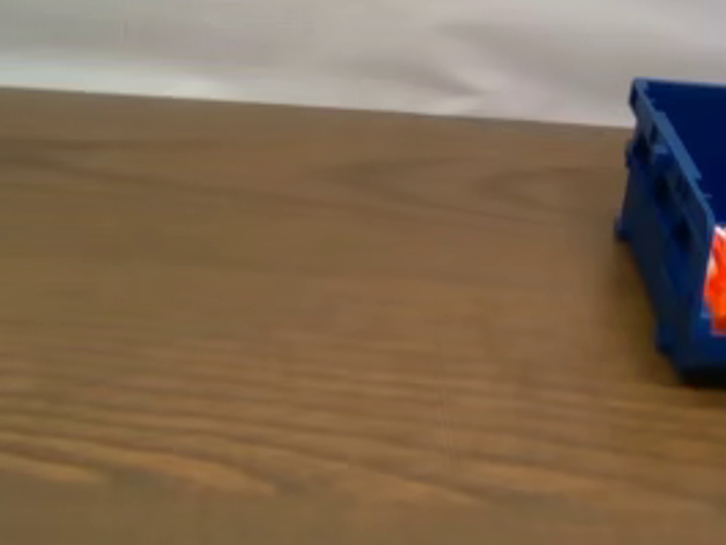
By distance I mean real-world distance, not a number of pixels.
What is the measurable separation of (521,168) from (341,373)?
22.5 cm

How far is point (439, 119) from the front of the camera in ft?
1.953

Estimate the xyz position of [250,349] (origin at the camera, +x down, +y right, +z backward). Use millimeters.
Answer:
(33, -47, -385)

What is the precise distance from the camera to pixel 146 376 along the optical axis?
0.368m

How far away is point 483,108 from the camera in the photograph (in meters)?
0.584

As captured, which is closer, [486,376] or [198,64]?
[486,376]

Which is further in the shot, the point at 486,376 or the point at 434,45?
the point at 434,45

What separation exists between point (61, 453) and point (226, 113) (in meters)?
0.307

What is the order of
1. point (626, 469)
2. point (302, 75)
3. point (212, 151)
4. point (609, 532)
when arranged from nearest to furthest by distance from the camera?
point (609, 532) < point (626, 469) < point (212, 151) < point (302, 75)

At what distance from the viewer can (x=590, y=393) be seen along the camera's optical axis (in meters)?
0.366

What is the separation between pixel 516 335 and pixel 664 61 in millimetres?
259

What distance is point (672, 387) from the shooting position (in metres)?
0.371

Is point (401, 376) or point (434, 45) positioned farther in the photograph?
point (434, 45)

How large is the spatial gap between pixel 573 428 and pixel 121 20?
0.393m

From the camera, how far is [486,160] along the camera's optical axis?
546 millimetres

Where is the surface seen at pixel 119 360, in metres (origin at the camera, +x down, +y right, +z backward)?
(0.036, -0.101, -0.376)

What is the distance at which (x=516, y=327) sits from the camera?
0.402m

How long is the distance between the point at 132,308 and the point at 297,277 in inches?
3.04

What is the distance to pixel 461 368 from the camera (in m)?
0.378

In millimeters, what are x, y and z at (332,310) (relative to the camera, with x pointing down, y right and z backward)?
(17, -13, -408)

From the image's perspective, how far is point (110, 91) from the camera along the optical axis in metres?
0.599

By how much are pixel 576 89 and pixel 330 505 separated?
36.1 cm

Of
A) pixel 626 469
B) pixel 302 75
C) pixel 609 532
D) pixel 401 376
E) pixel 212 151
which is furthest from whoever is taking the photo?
pixel 302 75
